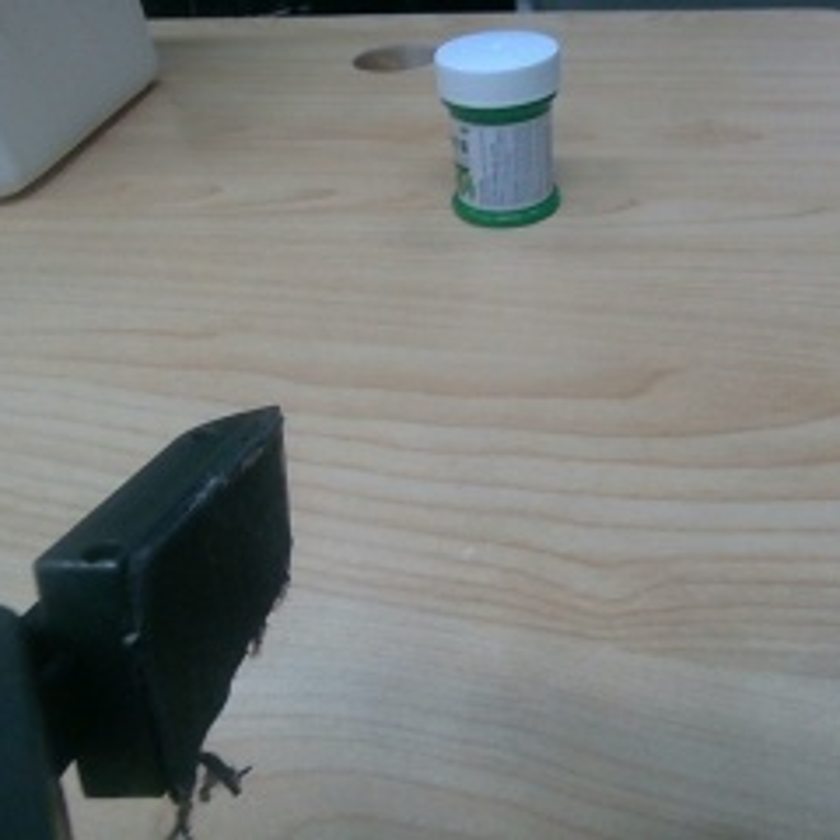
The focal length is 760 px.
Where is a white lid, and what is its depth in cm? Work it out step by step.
Pixel: (495, 64)
Edges: (439, 70), (558, 70)
Size in the image = 558 − 439 = 119 px
Real size ≈ 3.7 cm
Depth = focal length × real size ÷ size in the image = 760 × 3.7 ÷ 119 = 23.6 cm
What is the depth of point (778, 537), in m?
0.16
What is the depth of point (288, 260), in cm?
25.9
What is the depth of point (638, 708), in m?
0.14
